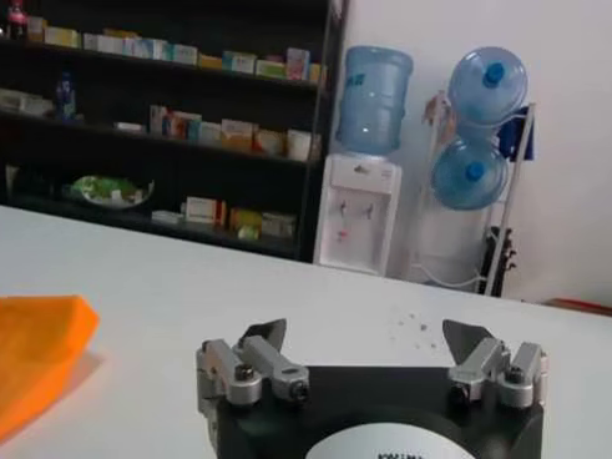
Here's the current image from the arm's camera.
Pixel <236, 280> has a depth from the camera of 61 cm.
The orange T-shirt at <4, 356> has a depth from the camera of 34 cm.
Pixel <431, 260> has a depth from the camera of 198 cm.
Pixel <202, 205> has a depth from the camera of 202 cm.
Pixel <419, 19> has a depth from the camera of 169 cm.
